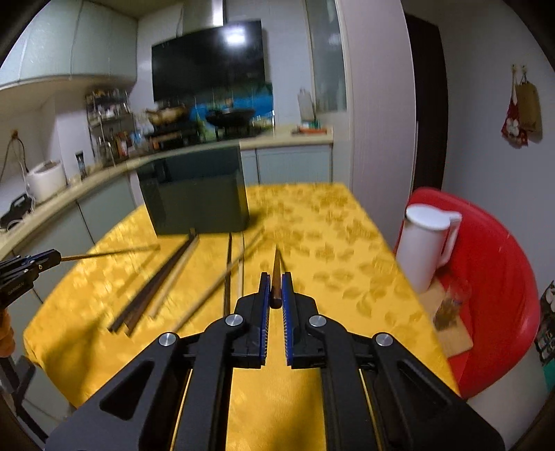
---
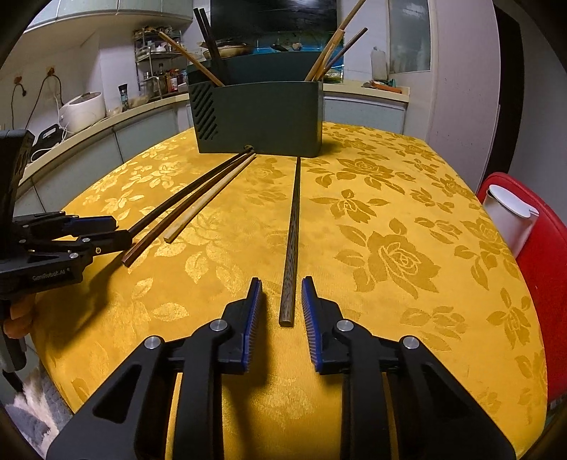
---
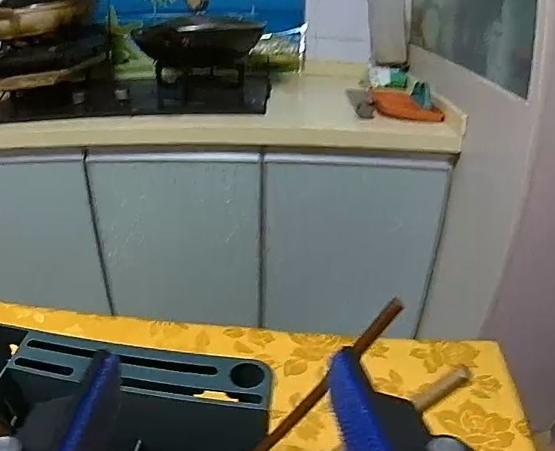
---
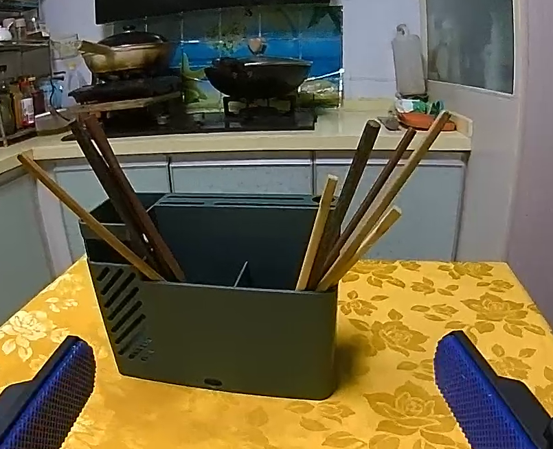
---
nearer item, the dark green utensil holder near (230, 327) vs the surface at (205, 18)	dark green utensil holder near (230, 327)
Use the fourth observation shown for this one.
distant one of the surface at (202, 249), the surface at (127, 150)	surface at (127, 150)
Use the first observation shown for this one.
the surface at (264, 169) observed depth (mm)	1073
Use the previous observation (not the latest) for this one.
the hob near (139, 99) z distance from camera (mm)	1018
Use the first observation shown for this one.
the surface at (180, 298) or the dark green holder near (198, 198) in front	surface at (180, 298)
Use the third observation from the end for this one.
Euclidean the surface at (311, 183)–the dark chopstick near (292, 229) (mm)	91
